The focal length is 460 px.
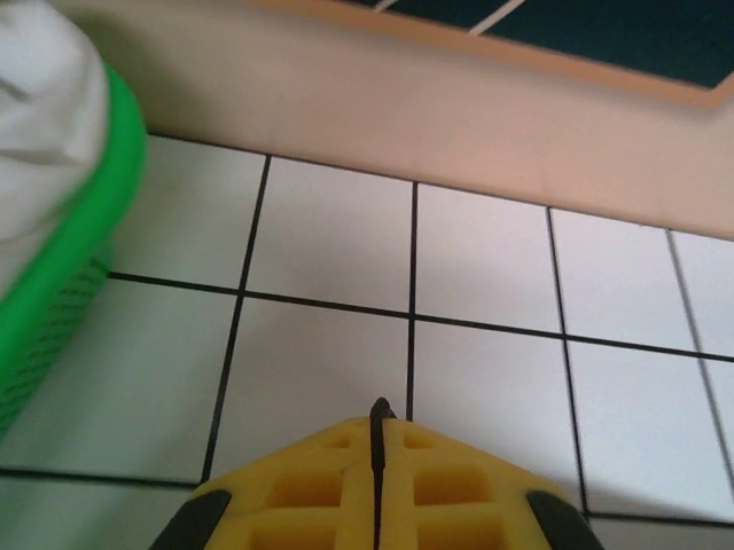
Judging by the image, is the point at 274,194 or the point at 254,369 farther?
the point at 274,194

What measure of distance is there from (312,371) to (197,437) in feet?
0.212

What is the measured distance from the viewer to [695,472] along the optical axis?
0.864 ft

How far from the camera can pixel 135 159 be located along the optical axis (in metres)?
0.171

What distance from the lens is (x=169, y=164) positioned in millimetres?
278

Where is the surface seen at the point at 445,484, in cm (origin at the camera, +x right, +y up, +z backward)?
(1.3, -3.3, -7.2)

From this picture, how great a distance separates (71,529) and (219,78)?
0.750ft

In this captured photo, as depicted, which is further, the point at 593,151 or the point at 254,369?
the point at 593,151

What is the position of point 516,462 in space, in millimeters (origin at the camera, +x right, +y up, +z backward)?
(83, -101, -246)

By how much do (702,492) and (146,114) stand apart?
39.5 cm

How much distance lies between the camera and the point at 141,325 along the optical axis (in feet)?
0.775

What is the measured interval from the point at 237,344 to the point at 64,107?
5.23 inches

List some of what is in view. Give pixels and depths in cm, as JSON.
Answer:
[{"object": "green basket", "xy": [82, 264], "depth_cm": 15.7}]

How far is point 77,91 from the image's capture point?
0.161 metres

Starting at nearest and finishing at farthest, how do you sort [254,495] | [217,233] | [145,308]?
[254,495], [145,308], [217,233]

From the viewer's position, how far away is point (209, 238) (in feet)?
0.865

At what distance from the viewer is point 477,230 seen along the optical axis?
0.304 metres

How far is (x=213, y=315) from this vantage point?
24.6 cm
